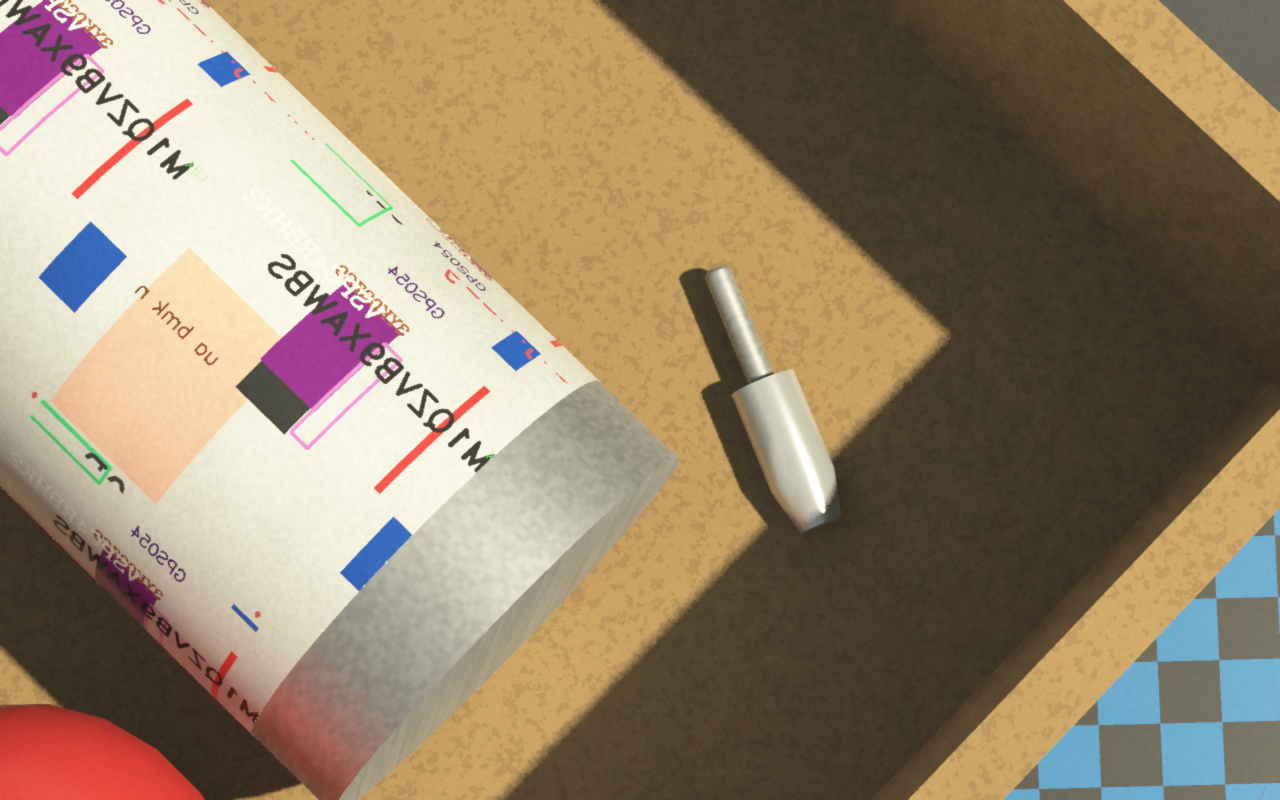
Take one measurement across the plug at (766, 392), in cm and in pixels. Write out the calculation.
Actual size ≈ 4.0 cm
Endpoints: (715, 268), (821, 526)
Size in pixels = √((821 - 715)² + (526 - 268)²) = 279 px
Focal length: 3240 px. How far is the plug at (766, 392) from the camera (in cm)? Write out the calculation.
Depth = focal length × actual size / size in pixels = 3240 × 4.0 / 279 = 46.5 cm
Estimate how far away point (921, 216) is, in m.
0.478
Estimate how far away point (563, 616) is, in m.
0.470
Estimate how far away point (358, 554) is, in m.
0.405
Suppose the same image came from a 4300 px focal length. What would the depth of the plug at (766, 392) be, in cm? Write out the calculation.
Depth = focal length × actual size / size in pixels = 4300 × 4.0 / 279 = 61.6 cm
